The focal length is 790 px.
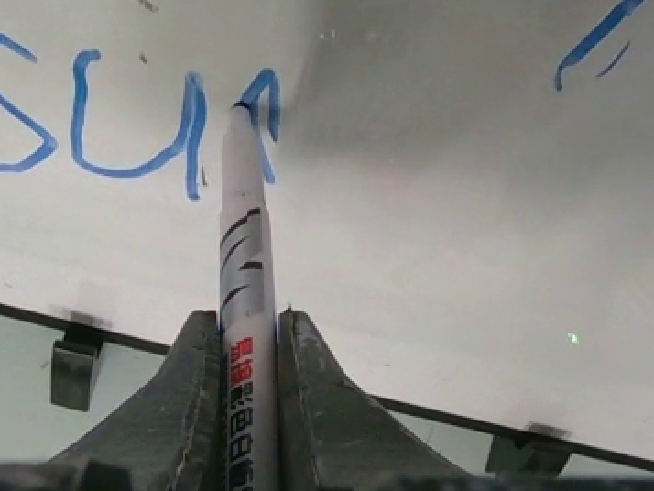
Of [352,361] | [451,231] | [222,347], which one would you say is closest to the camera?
[222,347]

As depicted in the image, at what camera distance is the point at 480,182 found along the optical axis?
0.596 feet

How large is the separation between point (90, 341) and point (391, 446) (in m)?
0.189

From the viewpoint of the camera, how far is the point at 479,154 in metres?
0.176

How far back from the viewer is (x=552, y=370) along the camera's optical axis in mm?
232

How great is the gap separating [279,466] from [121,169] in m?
0.133

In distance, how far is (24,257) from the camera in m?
0.226

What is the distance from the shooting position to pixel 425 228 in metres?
0.195

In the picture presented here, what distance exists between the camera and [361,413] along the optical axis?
94 millimetres

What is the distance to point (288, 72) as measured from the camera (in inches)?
6.50

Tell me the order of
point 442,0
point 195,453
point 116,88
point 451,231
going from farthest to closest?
1. point 451,231
2. point 116,88
3. point 442,0
4. point 195,453

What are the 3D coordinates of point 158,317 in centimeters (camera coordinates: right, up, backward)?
(-5.2, -2.2, -23.9)

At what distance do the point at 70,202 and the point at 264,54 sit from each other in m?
0.075

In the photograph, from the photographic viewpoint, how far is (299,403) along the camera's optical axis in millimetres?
95

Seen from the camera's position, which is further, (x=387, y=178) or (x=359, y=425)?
(x=387, y=178)

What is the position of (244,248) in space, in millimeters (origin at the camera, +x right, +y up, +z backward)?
(-16, -1, -145)

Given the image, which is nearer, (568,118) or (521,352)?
(568,118)

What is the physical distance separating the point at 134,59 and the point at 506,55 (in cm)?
7.7

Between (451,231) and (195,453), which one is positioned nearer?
(195,453)

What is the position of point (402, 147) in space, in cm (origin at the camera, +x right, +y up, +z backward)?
(1.6, 2.2, -17.7)

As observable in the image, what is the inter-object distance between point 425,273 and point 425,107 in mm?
54

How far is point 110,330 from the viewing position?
24.8 cm

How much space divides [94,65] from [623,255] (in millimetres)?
131
